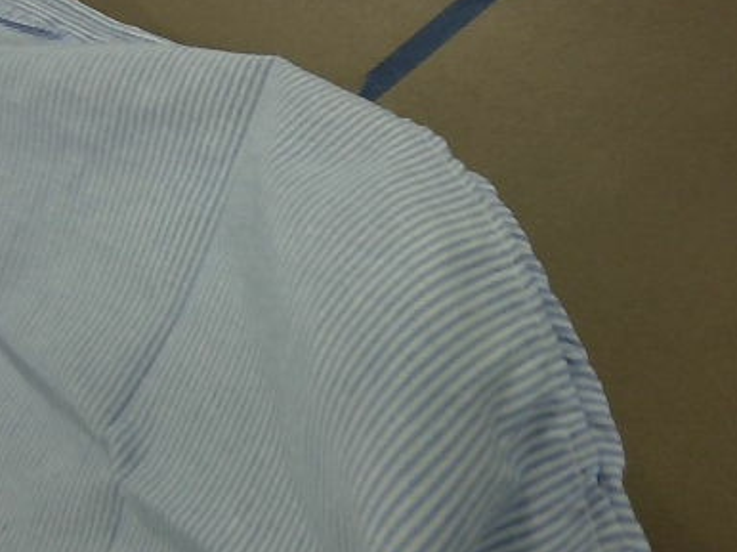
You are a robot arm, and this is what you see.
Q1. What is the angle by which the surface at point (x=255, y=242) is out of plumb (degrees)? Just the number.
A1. 48

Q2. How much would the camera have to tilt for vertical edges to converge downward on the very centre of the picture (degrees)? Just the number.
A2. 21

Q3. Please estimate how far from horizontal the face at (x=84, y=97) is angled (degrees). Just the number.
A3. 20

